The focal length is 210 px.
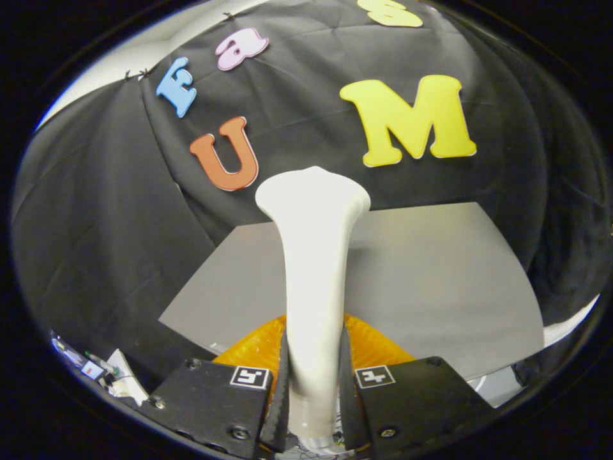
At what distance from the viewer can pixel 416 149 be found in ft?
1.61

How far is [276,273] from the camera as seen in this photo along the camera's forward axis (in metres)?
0.29

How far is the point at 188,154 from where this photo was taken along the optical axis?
26.73 inches

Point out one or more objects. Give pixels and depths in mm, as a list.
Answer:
- grey tabletop (447,281): 188 mm

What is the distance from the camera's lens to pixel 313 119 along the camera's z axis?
0.54 meters

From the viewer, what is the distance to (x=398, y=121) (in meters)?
0.46

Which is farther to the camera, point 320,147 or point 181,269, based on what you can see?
point 181,269

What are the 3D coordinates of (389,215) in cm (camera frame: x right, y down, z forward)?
(14.5, -2.9, 34.1)

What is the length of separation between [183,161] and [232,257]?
614 millimetres

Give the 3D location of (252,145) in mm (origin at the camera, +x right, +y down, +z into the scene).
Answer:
(-187, -330, 630)

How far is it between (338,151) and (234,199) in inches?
17.92

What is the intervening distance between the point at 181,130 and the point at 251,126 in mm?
329

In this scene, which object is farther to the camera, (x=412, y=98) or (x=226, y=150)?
(x=226, y=150)

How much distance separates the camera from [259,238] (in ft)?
1.35

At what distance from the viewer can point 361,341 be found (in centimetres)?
9.7

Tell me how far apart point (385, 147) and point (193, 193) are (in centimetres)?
74.6

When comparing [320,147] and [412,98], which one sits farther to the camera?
[320,147]

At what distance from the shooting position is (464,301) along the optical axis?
15.6 centimetres
